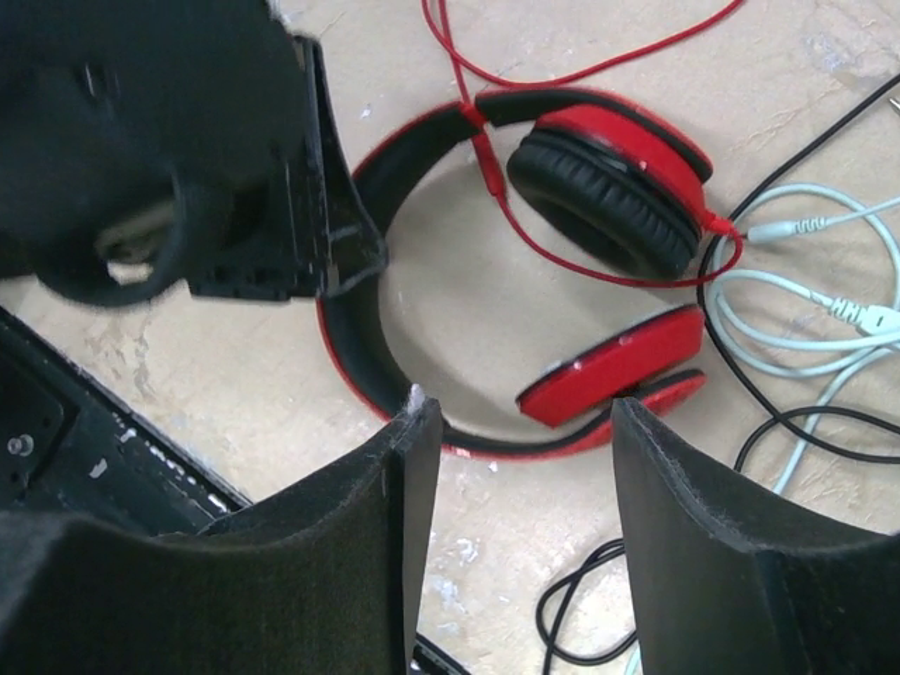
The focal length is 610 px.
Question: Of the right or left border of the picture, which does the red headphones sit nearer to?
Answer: Right

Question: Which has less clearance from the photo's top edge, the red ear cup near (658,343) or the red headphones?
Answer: The red headphones

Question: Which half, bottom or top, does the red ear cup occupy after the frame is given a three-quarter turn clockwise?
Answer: Top

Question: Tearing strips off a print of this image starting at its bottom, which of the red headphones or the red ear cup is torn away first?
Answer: The red ear cup

